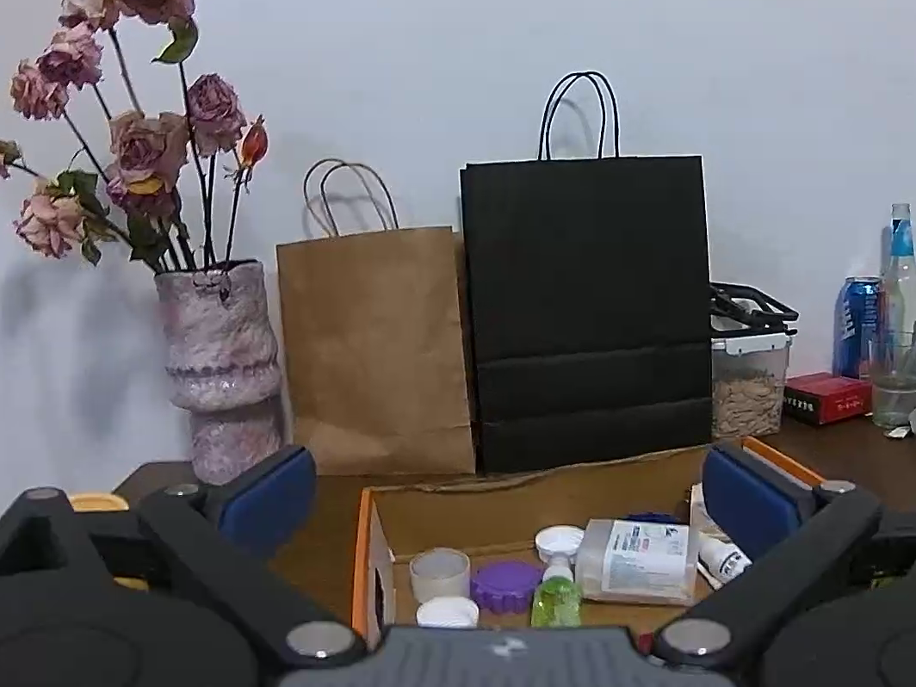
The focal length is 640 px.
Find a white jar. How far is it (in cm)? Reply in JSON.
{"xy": [440, 574], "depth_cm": 42.9}
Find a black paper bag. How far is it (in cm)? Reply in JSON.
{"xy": [589, 313], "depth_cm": 65.8}
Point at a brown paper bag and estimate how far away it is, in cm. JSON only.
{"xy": [376, 347], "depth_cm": 68.4}
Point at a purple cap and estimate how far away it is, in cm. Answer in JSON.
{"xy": [507, 585], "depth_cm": 42.0}
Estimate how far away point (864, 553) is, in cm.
8.1
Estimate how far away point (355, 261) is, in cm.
68.8
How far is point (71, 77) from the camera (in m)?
0.455
